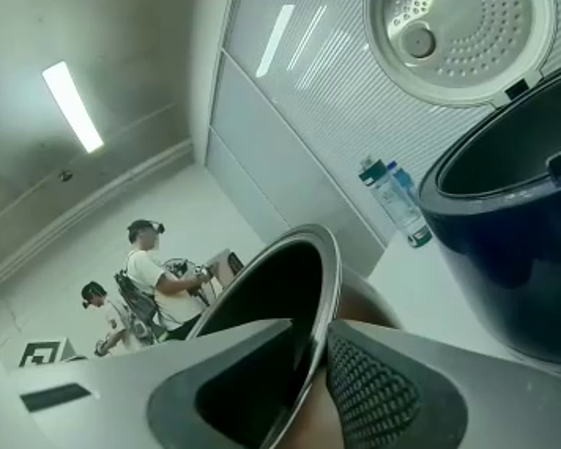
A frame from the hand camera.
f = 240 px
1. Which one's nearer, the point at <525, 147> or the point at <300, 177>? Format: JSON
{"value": "point at <525, 147>"}
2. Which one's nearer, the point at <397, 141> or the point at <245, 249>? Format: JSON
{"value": "point at <397, 141>"}
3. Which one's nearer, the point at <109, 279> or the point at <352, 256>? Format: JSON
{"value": "point at <352, 256>"}
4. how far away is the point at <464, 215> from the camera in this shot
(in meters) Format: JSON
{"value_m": 0.12}
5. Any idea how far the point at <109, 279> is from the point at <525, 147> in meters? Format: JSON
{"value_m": 4.12}
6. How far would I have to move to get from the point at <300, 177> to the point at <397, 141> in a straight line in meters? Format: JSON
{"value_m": 0.96}
